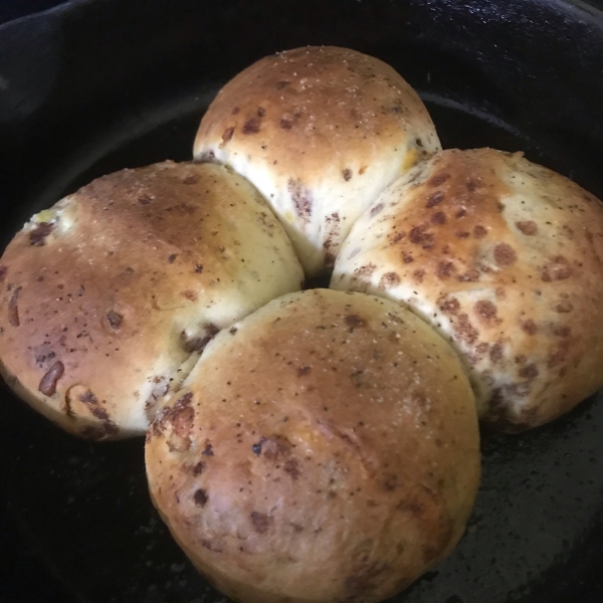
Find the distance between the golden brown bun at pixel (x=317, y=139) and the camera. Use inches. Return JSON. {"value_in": 12.8}
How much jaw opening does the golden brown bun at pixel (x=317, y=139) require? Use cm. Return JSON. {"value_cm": 9.0}
